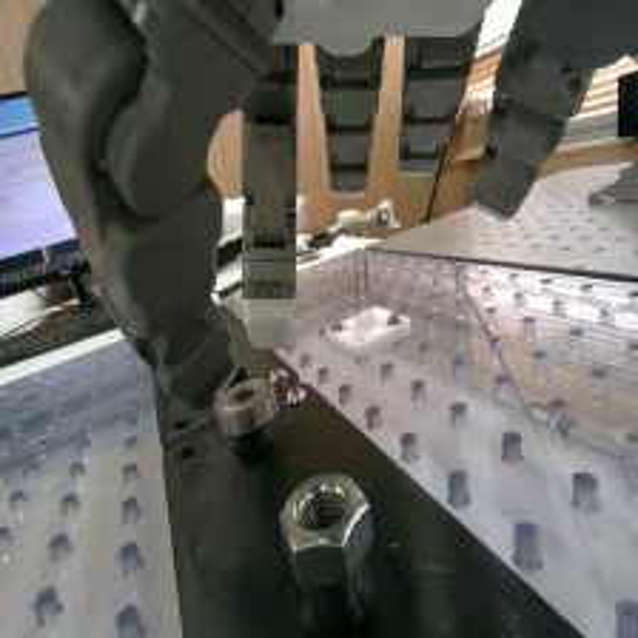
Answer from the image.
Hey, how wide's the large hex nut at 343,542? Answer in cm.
1.8 cm
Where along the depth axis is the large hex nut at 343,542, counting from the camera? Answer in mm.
80 mm
